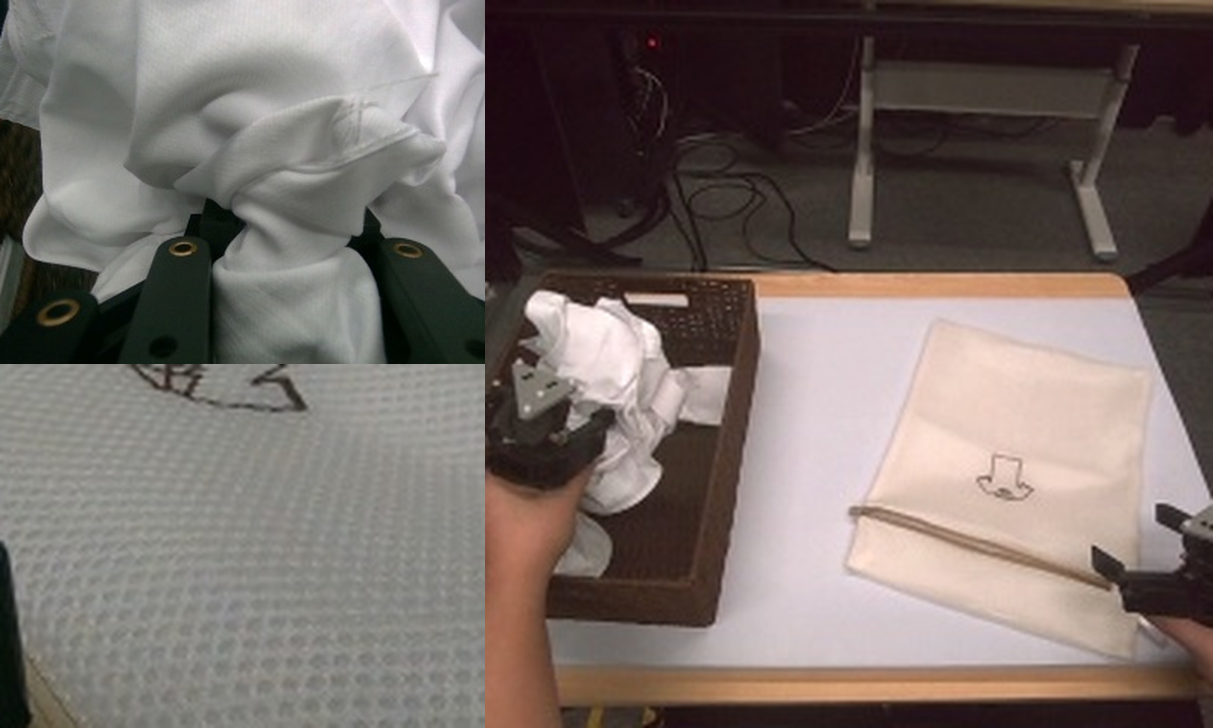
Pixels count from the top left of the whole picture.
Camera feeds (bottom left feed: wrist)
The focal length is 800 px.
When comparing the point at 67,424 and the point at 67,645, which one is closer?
the point at 67,645

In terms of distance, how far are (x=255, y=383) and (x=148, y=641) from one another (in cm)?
9.0

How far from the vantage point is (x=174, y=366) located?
0.22 metres

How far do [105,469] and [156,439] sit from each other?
0.051 ft

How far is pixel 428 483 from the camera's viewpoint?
17.9 cm

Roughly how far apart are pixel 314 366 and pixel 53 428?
0.07 metres

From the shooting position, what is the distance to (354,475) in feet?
0.59

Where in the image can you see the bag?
(439, 520)

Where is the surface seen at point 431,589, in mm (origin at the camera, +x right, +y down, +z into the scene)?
(36, 8, 147)

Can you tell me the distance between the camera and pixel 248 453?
0.607 ft

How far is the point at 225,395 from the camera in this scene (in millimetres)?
206

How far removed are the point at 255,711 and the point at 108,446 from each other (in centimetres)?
8.1

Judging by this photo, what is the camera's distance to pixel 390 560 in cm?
15.5

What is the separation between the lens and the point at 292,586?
0.490ft

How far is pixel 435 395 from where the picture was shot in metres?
0.20

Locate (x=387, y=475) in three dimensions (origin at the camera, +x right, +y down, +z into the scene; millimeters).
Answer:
(34, -16, 181)
